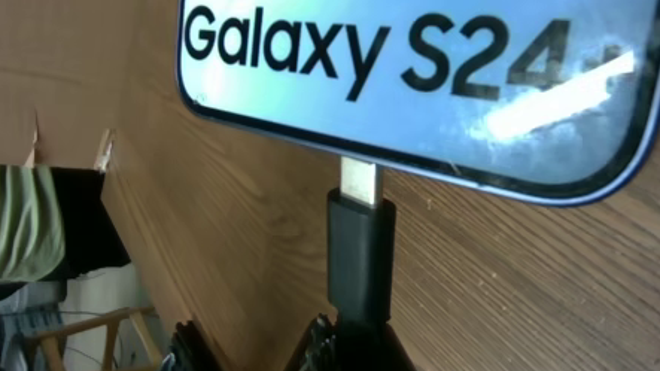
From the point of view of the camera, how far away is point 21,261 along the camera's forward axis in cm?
88.6

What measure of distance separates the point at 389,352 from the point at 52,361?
2.10 meters

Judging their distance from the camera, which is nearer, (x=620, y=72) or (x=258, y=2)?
(x=620, y=72)

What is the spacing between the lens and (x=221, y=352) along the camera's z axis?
1.728 ft

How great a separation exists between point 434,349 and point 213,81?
0.934ft

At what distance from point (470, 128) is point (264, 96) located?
3.3 cm

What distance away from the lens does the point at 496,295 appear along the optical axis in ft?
0.94

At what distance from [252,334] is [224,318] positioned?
5.4 centimetres

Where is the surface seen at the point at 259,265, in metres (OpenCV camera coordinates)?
(-0.067, 0.077, 0.476)

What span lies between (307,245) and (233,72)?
0.35 m

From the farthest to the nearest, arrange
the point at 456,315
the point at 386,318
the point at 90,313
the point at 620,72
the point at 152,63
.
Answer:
the point at 90,313 > the point at 152,63 > the point at 456,315 > the point at 386,318 > the point at 620,72

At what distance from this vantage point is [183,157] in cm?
61.3

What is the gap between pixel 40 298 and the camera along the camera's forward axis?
3103 mm

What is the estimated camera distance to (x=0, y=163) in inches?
28.38

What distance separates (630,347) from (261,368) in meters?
0.33

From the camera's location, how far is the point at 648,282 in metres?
0.23

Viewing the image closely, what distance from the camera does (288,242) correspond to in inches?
17.48

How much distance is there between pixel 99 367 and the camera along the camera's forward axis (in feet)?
8.29

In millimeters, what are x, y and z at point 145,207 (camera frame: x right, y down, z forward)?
(-257, 31, 697)

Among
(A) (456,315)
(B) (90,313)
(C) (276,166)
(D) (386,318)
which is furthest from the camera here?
(B) (90,313)

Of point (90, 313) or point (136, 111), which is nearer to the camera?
point (136, 111)

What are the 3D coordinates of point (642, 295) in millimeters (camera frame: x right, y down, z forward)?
(153, 54, 226)
